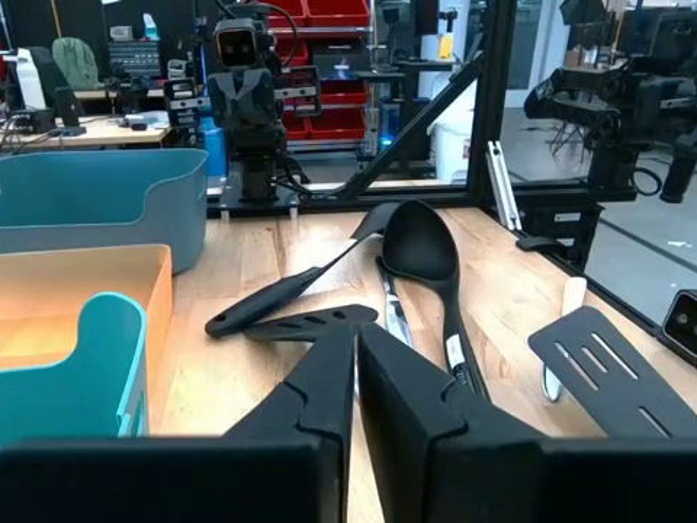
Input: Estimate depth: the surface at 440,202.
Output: approx. 827 mm
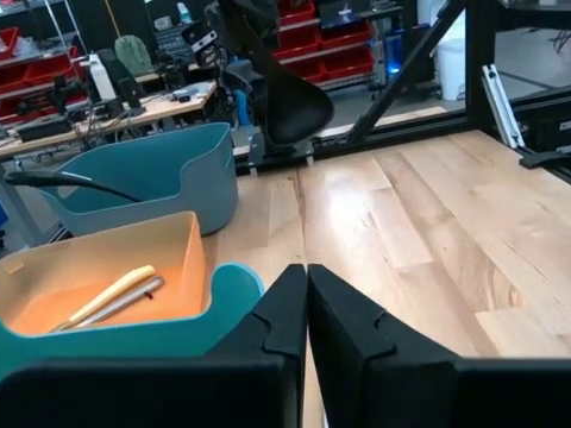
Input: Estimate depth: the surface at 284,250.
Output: approx. 495 mm
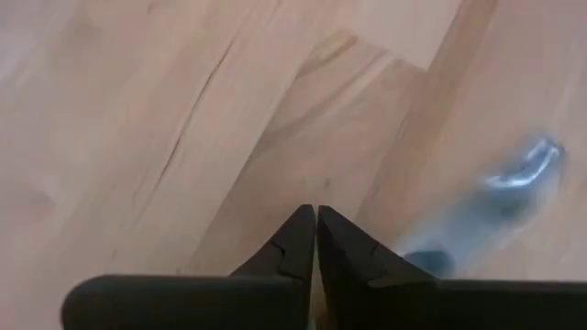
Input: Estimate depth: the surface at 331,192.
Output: approx. 104 mm
